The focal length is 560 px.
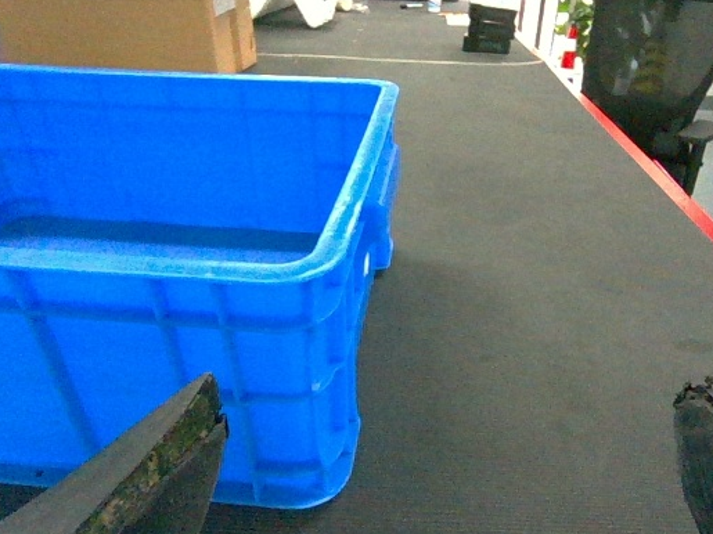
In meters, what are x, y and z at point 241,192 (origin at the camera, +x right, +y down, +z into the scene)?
(-0.114, -0.074, 0.565)

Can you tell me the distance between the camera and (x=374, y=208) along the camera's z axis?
14.06 inches

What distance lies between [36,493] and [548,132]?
91.3 cm

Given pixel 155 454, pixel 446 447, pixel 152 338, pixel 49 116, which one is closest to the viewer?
pixel 155 454

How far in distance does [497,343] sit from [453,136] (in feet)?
1.90

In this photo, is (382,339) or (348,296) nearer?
(348,296)

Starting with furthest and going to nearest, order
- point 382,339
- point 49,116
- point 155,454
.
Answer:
point 49,116, point 382,339, point 155,454

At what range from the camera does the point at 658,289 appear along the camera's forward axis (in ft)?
1.68

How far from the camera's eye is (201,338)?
10.05 inches

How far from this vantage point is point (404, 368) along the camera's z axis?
1.371 feet

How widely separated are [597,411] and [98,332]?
0.32m

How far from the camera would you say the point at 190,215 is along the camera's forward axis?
58.6cm

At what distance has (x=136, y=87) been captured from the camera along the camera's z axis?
1.741 feet

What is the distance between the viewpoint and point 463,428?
0.37 metres

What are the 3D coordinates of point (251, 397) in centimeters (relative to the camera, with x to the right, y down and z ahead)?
(-5.1, 6.4, 27.4)

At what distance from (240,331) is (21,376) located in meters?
0.12

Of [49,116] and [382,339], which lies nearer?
[382,339]

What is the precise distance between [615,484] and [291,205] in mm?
379

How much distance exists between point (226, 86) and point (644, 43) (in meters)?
1.95

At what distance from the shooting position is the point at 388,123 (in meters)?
0.40

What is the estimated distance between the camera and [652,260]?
56.4cm

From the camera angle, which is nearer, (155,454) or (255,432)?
(155,454)

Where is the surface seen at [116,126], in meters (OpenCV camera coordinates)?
(-0.230, -0.136, 0.553)
